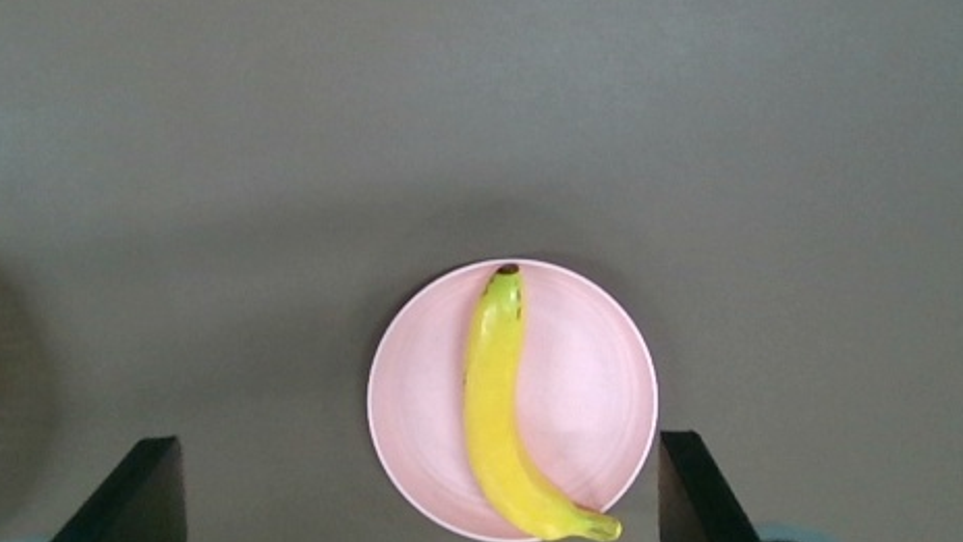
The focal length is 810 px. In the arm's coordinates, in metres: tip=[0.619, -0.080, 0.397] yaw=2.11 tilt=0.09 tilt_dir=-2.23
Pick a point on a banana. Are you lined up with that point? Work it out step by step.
Banana: pixel (526, 499)
Spot straight below the gripper: (472, 222)
Offset right in the image ≈ 0.034 m
Offset up in the image ≈ -0.181 m
Image right, in the arm's axes = (cos(yaw), sin(yaw)) = (cos(2.11), sin(2.11)) = (-0.513, 0.858)
Image up, in the arm's axes = (-sin(yaw), cos(yaw)) = (-0.858, -0.513)
Move = offset right × image right + offset up × image up = 0.034 × (-0.513, 0.858) + (-0.181) × (-0.858, -0.513) = (0.138, 0.122) m
Target = tip + move = (0.619, -0.080) + (0.138, 0.122) = (0.757, 0.042) m
Distance to move = √(0.138² + 0.122²) = 0.184 m
Lined up (within 0.02 m)? 0.184 ≥ 0.02, so no
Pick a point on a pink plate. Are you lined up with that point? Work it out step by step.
Pink plate: pixel (586, 395)
Spot straight below the gripper: (472, 222)
Offset right in the image ≈ 0.077 m
Offset up in the image ≈ -0.122 m
Image right, in the arm's axes = (cos(yaw), sin(yaw)) = (cos(2.11), sin(2.11)) = (-0.513, 0.858)
Image up, in the arm's axes = (-sin(yaw), cos(yaw)) = (-0.858, -0.513)
Move = offset right × image right + offset up × image up = 0.077 × (-0.513, 0.858) + (-0.122) × (-0.858, -0.513) = (0.065, 0.129) m
Target = tip + move = (0.619, -0.080) + (0.065, 0.129) = (0.684, 0.049) m
Distance to move = √(0.065² + 0.129²) = 0.144 m
Lined up (within 0.02 m)? 0.144 ≥ 0.02, so no
